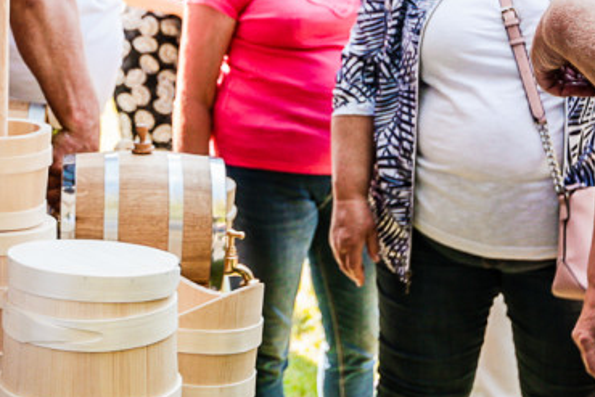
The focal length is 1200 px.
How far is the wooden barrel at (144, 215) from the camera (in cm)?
207.8
